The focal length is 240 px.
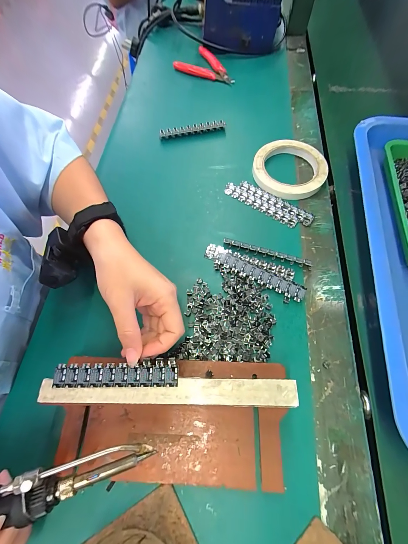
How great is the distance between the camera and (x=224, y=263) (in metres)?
0.285

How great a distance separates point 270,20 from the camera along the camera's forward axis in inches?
19.65

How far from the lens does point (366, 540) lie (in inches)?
7.34

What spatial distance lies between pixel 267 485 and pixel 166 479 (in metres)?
0.085

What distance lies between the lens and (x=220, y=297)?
0.887 feet

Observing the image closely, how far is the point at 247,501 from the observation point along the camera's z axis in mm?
197

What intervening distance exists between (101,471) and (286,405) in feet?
0.481

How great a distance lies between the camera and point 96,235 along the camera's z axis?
22.3 cm

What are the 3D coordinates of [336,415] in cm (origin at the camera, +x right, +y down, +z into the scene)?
(12.6, 13.7, 22.4)

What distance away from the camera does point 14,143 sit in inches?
9.26

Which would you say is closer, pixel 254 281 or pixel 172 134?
pixel 254 281

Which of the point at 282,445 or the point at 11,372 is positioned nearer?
the point at 282,445

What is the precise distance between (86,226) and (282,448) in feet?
0.904

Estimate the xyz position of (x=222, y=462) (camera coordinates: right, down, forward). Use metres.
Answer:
(0.017, 0.166, 0.205)

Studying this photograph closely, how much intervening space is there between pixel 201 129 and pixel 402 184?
30.8cm

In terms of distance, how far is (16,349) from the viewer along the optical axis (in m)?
0.249

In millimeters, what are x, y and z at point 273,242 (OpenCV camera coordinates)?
(89, -37, 304)

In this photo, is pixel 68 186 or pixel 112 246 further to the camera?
pixel 68 186

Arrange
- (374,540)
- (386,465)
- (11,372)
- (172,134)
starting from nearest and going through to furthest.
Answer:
(374,540) → (386,465) → (11,372) → (172,134)

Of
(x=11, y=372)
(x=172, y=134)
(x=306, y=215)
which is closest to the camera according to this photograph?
(x=11, y=372)

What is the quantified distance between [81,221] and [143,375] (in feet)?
0.525

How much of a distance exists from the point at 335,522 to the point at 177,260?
28.2 cm

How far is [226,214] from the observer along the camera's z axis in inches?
12.80
